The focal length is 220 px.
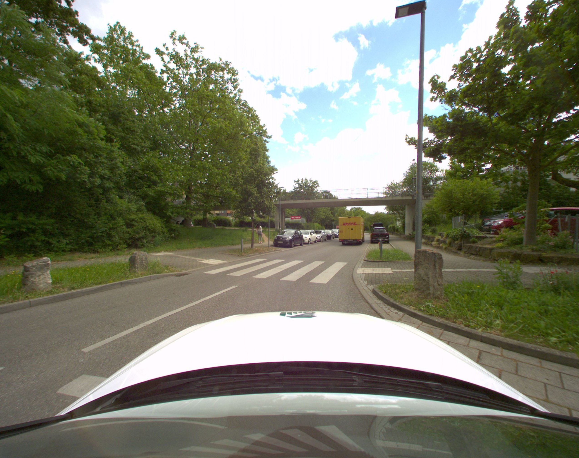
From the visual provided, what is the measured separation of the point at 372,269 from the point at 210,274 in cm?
545

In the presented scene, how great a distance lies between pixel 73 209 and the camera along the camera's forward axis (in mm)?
10000

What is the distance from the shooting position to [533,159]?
7.29m

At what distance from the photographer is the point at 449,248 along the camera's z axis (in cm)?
1215

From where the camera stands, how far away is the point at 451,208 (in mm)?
17055

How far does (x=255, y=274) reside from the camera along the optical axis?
7293 millimetres

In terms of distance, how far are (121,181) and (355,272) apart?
12696 mm

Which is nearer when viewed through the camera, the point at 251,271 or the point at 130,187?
the point at 251,271

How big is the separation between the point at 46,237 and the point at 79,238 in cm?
159

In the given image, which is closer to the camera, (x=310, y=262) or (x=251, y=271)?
(x=251, y=271)

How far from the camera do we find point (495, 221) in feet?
35.6

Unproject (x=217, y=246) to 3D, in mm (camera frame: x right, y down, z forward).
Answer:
(-4903, 1213, 15164)

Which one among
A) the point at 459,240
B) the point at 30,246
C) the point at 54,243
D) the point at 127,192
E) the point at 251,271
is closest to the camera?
the point at 251,271

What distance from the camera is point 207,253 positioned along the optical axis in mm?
11738

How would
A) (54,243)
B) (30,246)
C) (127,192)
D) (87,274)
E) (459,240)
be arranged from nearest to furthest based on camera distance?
(87,274)
(30,246)
(54,243)
(459,240)
(127,192)

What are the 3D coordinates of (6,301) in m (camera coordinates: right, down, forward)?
(-5.38, 1.37, 4.33)

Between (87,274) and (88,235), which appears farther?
(88,235)

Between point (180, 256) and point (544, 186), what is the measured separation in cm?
3374

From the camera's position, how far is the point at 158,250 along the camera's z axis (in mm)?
11682

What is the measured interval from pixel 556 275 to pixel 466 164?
8.37 metres

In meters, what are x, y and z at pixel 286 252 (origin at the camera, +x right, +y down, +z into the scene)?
(-0.18, 1.50, 14.05)

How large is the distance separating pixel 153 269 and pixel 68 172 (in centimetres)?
491

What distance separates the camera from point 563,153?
22.1ft
